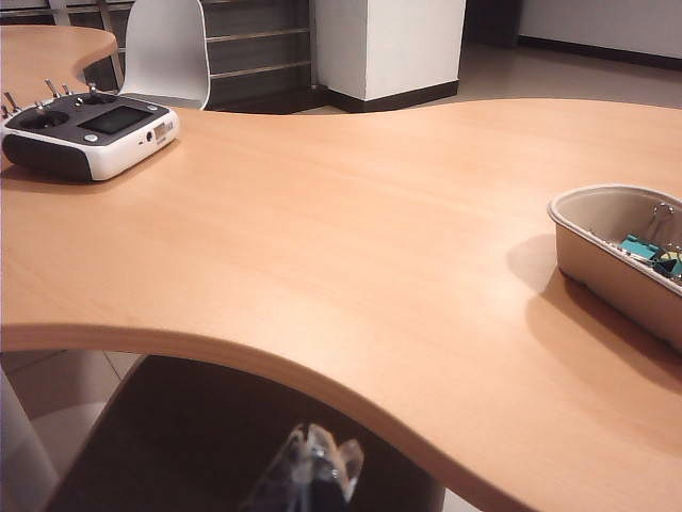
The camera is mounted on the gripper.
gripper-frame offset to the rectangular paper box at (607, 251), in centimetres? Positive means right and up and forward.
(17.6, -7.1, 21.7)
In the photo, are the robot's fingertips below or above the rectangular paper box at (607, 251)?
Below
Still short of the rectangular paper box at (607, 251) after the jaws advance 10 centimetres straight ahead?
Yep
